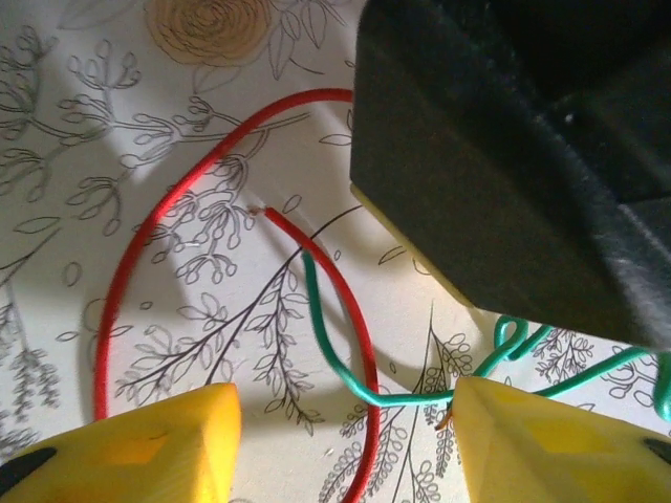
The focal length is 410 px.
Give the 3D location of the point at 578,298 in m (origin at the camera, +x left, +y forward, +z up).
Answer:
(-0.036, 0.061, -0.007)

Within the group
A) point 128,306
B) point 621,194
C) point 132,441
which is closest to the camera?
point 621,194

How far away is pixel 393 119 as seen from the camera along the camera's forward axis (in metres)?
0.06

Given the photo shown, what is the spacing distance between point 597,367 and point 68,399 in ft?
0.46

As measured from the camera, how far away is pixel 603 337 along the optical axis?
0.06 metres

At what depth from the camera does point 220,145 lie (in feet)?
0.39

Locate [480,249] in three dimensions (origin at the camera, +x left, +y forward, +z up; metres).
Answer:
(-0.024, 0.069, 0.000)

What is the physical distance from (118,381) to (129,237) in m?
0.04

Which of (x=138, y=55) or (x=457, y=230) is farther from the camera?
(x=138, y=55)

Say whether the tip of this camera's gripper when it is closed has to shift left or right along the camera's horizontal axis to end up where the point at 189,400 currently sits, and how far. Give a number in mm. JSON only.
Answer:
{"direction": "left", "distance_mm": 32}

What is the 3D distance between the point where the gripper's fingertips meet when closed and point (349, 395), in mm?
14

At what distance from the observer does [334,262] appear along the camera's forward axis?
0.12 metres

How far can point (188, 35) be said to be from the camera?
0.13 meters

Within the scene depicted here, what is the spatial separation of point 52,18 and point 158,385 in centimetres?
11.5

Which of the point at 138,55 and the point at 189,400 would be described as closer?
the point at 189,400

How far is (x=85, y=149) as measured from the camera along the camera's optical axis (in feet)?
0.38

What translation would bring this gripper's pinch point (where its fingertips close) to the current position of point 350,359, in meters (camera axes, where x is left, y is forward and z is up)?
(-0.001, 0.016, 0.005)

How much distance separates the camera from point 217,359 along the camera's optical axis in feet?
0.35

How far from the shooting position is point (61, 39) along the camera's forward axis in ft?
0.40

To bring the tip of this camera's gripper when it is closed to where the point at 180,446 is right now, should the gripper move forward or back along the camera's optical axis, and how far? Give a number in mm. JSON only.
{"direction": "back", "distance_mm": 29}

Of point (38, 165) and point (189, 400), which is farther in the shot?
point (38, 165)

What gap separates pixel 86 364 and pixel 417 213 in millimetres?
92

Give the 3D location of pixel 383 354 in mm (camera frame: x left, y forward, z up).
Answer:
(-12, 110, -28)

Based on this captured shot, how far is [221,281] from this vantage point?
0.364ft

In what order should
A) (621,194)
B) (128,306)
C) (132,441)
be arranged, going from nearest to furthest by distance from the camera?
(621,194), (132,441), (128,306)

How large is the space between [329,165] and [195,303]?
5.4 cm

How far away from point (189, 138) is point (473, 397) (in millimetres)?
101
